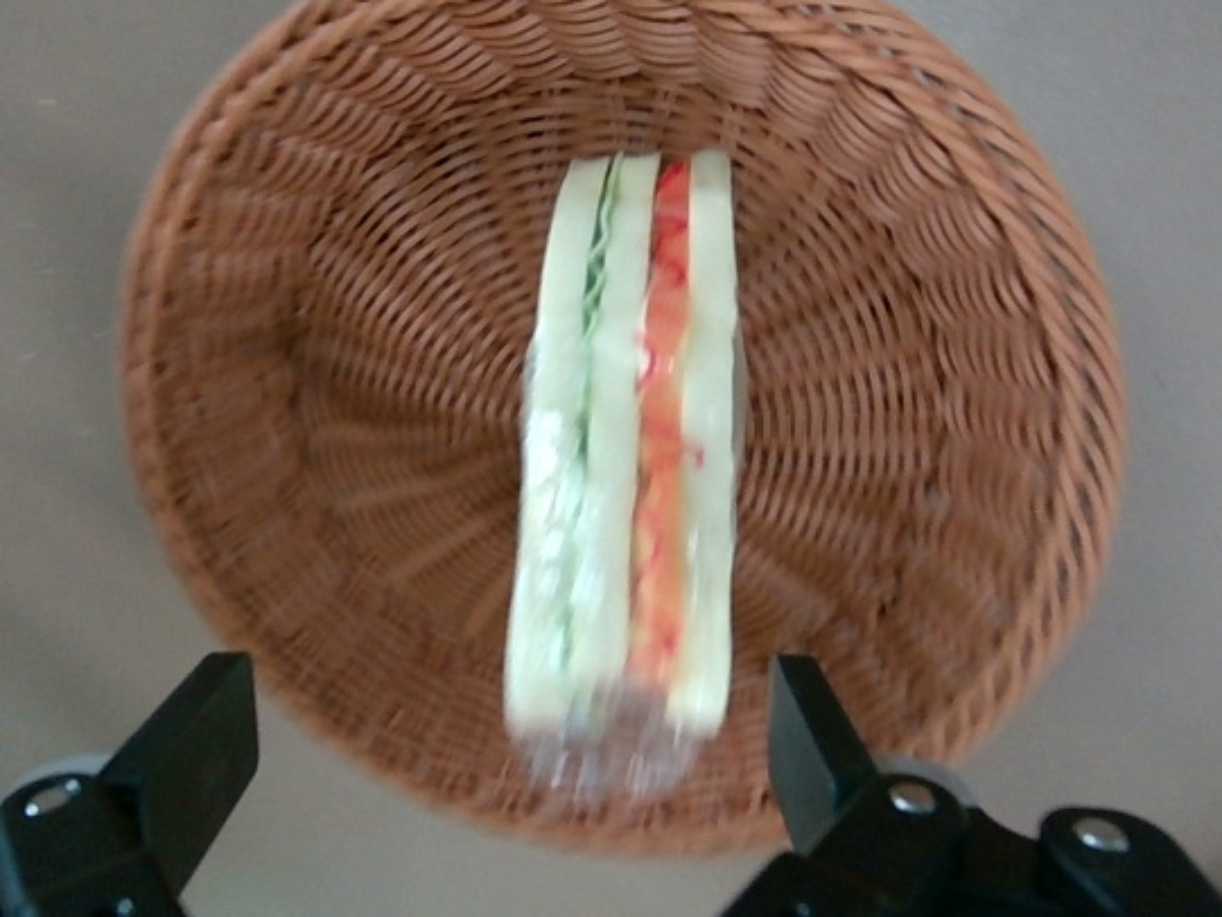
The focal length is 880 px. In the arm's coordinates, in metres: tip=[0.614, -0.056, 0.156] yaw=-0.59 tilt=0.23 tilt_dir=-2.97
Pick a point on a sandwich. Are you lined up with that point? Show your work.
Sandwich: pixel (624, 443)
Where the gripper would land: (558, 564)
Offset right in the image ≈ 0.013 m
Offset up in the image ≈ 0.023 m
Image right, in the arm's axes = (cos(yaw), sin(yaw)) = (cos(-0.59), sin(-0.59)) = (0.831, -0.556)
Image up, in the arm's axes = (-sin(yaw), cos(yaw)) = (0.556, 0.831)
Move = offset right × image right + offset up × image up = 0.013 × (0.831, -0.556) + 0.023 × (0.556, 0.831) = (0.024, 0.012) m
Target = tip + move = (0.614, -0.056) + (0.024, 0.012) = (0.638, -0.044) m
Length of the move = √(0.024² + 0.012²) = 0.027 m
Lined up (within 0.02 m)? 0.027 ≥ 0.02, so no
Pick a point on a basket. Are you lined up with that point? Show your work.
Basket: pixel (308, 285)
Where the gripper would land: (558, 564)
Offset right in the image ≈ -0.105 m
Offset up in the image ≈ 0.040 m
Image right, in the arm's axes = (cos(yaw), sin(yaw)) = (cos(-0.59), sin(-0.59)) = (0.831, -0.556)
Image up, in the arm's axes = (-sin(yaw), cos(yaw)) = (0.556, 0.831)
Move = offset right × image right + offset up × image up = -0.105 × (0.831, -0.556) + 0.040 × (0.556, 0.831) = (-0.065, 0.092) m
Target = tip + move = (0.614, -0.056) + (-0.065, 0.092) = (0.549, 0.036) m
Length of the move = √((-0.065)² + 0.092²) = 0.113 m
Lined up (within 0.02 m)? 0.113 ≥ 0.02, so no
